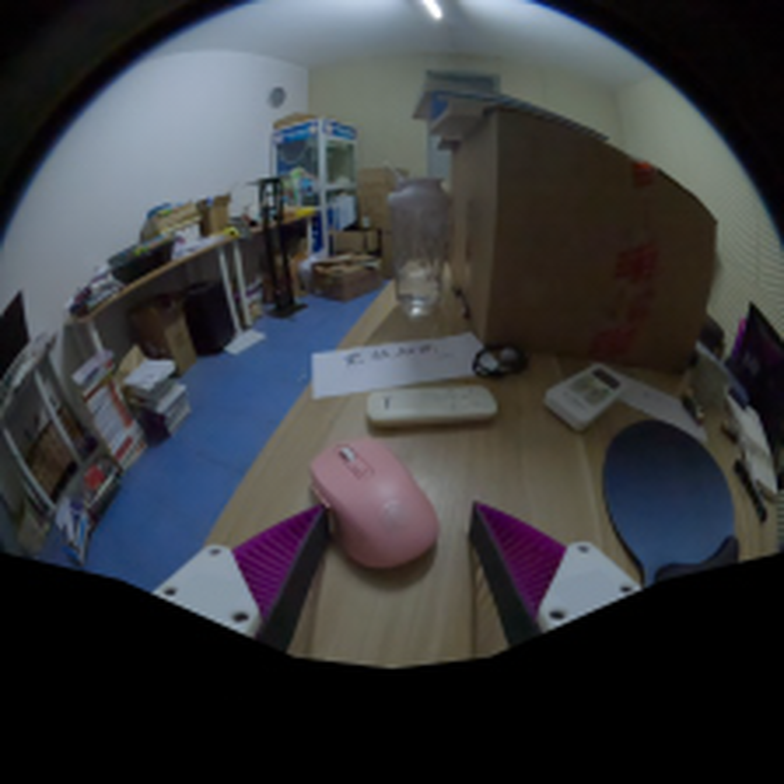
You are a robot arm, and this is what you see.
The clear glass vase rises 20.7 centimeters from the table.
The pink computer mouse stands 3.9 centimeters high.
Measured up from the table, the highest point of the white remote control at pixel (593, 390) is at 1.8 centimeters.
